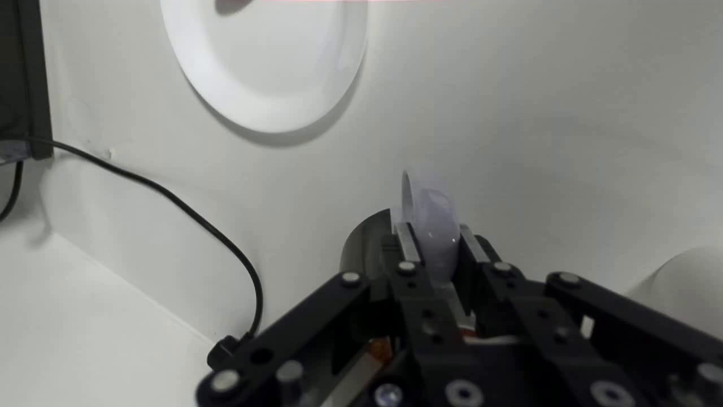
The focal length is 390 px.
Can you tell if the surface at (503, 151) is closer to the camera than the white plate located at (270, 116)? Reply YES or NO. YES
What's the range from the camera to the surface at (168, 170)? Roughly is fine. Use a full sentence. The surface at (168, 170) sits 42 cm from the camera.
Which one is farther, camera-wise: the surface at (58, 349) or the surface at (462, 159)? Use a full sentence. As for the surface at (58, 349) and the surface at (462, 159), the farther away is the surface at (58, 349).
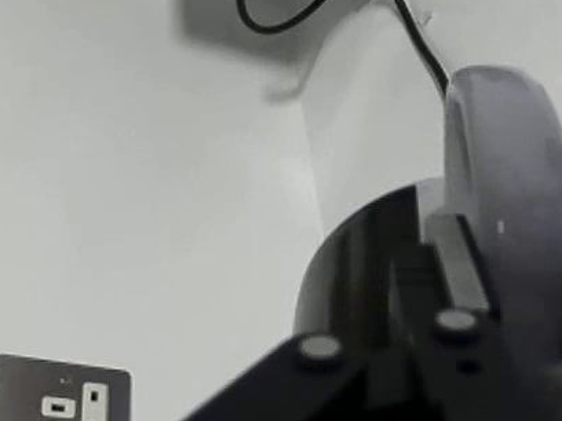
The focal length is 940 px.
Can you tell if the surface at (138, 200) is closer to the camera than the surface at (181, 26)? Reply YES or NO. YES
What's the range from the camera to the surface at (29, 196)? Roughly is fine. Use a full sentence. The surface at (29, 196) sits 68 cm from the camera.
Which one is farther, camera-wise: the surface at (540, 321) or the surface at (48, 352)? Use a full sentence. As for the surface at (540, 321) and the surface at (48, 352), the farther away is the surface at (48, 352).
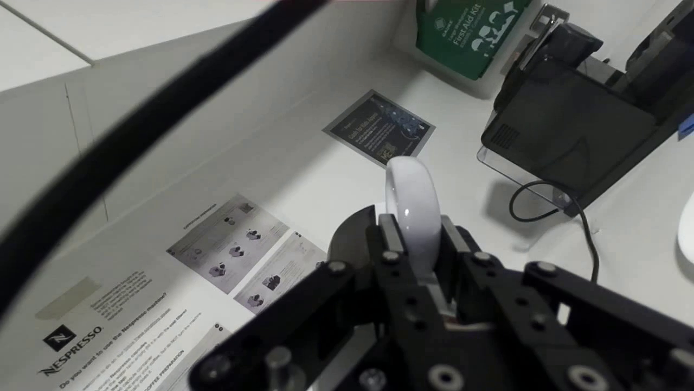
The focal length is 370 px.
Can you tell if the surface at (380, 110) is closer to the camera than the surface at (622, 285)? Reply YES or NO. NO
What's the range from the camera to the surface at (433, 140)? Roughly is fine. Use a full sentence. The surface at (433, 140) sits 103 cm from the camera.
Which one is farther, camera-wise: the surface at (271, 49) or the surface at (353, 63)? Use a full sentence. As for the surface at (271, 49) and the surface at (353, 63), the farther away is the surface at (353, 63).
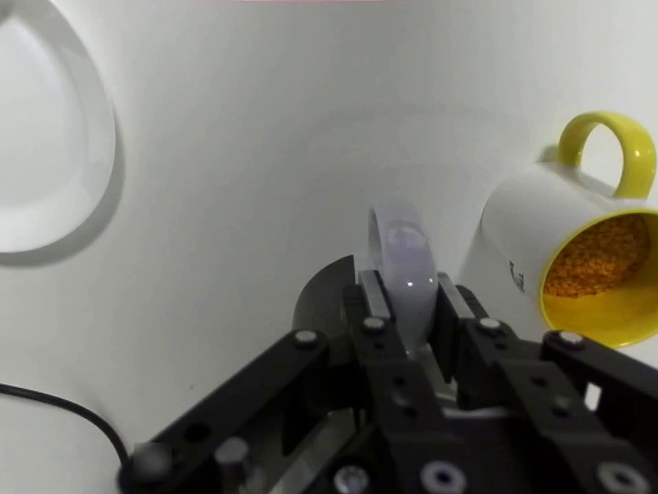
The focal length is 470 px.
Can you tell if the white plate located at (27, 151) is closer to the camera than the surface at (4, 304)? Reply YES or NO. YES
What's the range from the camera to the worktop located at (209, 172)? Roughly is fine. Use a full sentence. The worktop located at (209, 172) sits 31 cm from the camera.
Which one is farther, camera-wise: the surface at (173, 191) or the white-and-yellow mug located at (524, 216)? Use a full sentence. As for the surface at (173, 191) and the white-and-yellow mug located at (524, 216), the farther away is the surface at (173, 191).
